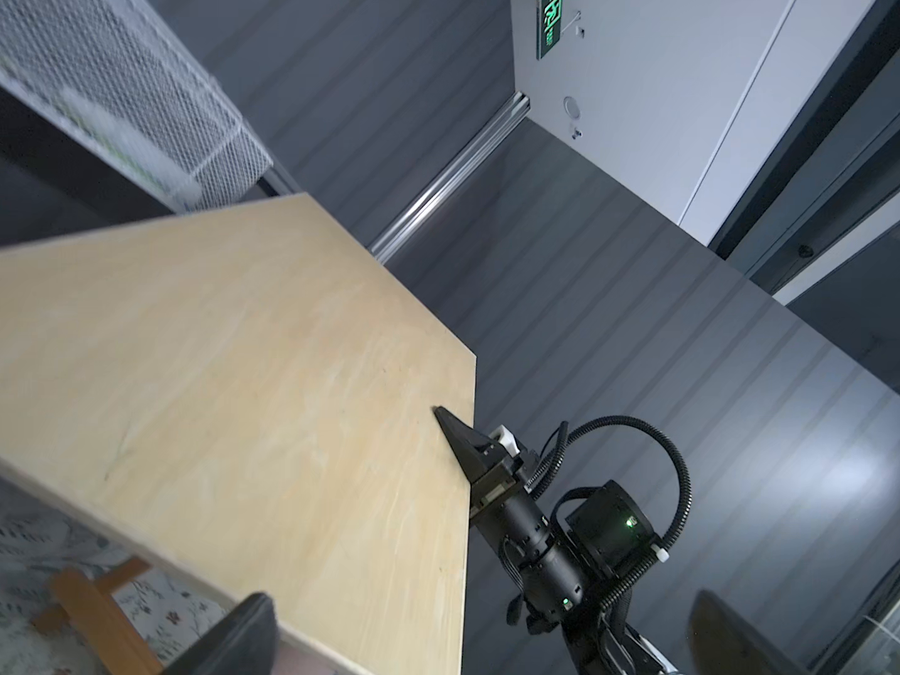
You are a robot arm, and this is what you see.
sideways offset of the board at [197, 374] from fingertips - left 149 mm
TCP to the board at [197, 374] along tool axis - 136 mm
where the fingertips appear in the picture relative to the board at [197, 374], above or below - below
